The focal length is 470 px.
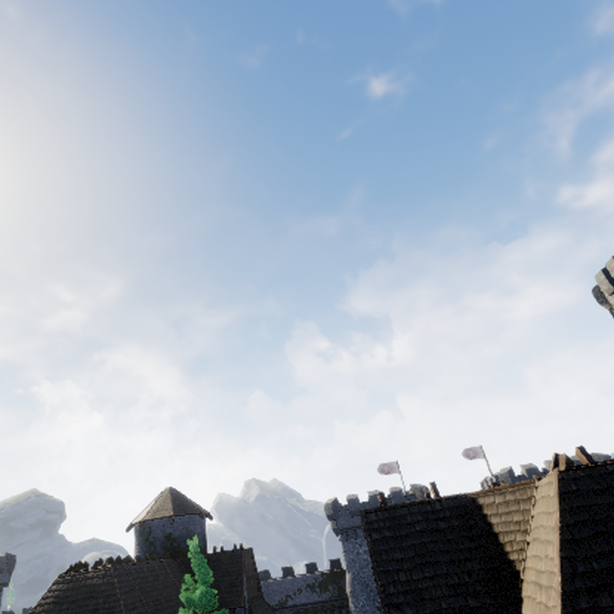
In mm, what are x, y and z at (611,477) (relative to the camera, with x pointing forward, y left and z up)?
(12042, -6467, -3530)

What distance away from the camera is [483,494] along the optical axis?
14707mm

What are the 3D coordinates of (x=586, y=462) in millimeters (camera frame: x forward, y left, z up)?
(12582, -6255, -3394)

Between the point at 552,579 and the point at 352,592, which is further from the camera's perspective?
the point at 352,592

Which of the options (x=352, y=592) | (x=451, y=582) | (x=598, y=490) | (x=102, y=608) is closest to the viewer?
(x=598, y=490)

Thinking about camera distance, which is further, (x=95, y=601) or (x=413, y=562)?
(x=95, y=601)

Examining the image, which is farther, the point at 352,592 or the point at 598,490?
the point at 352,592

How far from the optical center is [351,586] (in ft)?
186

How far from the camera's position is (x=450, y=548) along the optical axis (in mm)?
13863

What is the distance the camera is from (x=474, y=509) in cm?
1456

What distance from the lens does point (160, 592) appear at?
2944 centimetres

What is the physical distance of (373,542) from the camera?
14291mm

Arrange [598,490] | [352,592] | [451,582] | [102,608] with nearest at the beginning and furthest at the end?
[598,490], [451,582], [102,608], [352,592]

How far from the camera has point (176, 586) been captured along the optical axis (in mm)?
32240

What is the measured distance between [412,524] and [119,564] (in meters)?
20.4

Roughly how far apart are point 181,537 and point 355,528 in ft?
89.9

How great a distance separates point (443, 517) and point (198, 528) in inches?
1133

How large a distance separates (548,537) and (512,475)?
52467 millimetres

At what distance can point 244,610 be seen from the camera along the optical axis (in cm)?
3411

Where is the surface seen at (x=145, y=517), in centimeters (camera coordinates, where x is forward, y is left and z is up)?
(3706, 1261, -1554)

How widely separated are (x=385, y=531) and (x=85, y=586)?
764 inches

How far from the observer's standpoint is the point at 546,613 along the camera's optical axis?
10795mm

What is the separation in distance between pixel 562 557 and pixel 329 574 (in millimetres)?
55382
